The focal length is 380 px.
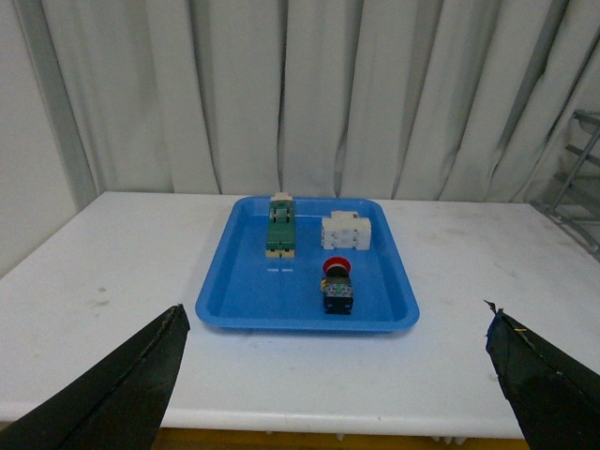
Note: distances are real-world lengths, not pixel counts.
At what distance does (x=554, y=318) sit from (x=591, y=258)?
0.642 feet

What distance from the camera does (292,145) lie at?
0.688 metres

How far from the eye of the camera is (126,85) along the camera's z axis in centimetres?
64.4

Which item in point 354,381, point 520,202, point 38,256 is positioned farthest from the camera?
point 520,202

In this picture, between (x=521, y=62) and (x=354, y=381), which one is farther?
(x=521, y=62)

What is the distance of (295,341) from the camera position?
0.437 metres

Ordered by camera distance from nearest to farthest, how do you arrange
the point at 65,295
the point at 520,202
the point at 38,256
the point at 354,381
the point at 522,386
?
the point at 522,386 → the point at 354,381 → the point at 65,295 → the point at 38,256 → the point at 520,202

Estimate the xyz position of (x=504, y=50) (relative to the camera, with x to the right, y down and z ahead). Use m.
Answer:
(0.324, -0.285, 0.585)

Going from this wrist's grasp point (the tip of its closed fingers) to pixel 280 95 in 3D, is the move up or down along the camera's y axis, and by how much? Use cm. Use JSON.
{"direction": "up", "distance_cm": 25.6}

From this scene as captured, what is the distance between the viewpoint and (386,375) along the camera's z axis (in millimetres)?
399

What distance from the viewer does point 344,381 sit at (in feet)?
1.287

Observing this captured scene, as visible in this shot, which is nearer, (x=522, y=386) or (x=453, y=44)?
(x=522, y=386)

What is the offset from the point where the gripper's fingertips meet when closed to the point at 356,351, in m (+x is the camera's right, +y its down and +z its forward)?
(0.056, 0.116, 0.325)

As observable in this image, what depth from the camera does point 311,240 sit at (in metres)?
0.627

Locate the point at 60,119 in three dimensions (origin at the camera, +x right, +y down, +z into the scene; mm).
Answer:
(-415, -193, 644)

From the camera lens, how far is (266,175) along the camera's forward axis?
730mm

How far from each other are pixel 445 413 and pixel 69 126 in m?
0.735

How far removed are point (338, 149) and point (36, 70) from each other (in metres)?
0.515

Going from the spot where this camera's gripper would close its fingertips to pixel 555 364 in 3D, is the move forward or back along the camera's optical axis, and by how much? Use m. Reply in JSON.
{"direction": "back", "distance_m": 0.024}

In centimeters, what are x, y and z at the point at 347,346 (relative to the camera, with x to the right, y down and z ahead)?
(5.5, 13.4, 43.2)

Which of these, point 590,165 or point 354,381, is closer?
point 354,381

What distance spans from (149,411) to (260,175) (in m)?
0.666

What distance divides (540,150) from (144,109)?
72.9 cm

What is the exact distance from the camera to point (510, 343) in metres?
0.090

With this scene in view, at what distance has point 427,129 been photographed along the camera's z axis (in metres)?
0.676

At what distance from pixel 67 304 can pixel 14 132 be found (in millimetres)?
276

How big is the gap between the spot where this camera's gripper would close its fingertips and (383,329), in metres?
0.337
